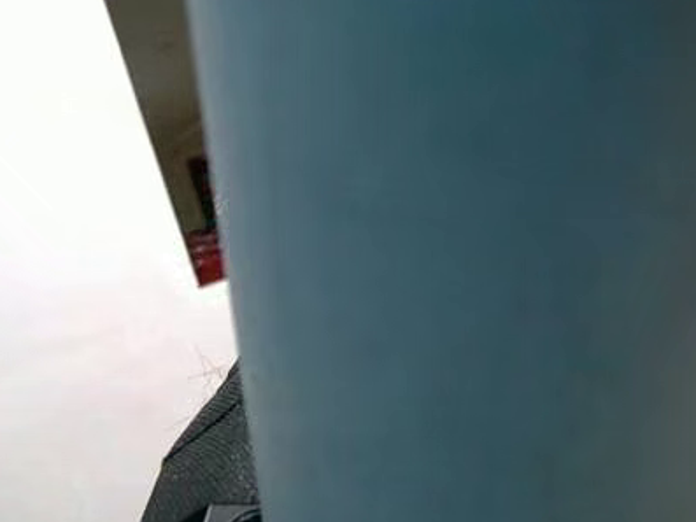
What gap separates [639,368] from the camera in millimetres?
44

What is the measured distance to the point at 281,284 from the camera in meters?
0.05

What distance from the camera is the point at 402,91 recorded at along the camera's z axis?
0.134 feet

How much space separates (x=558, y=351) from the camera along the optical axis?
44 millimetres

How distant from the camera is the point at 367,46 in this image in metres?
0.04

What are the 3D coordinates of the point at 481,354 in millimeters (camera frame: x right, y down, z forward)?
(9, 6, 45)

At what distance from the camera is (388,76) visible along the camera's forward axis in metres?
0.04

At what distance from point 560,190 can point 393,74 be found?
0.01 meters

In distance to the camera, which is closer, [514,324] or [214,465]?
[514,324]

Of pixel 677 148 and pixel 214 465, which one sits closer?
pixel 677 148

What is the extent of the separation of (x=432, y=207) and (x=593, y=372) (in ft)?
0.05

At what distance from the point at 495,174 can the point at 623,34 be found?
1.0cm

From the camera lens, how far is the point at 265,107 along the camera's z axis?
4.7 cm

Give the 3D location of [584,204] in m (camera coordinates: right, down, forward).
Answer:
(0.014, -0.003, 0.040)

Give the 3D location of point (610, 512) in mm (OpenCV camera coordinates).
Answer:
(19, 18, 50)

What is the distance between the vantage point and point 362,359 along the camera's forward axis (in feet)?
0.16

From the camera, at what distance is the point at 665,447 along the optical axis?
47 mm

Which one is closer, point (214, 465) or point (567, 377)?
point (567, 377)
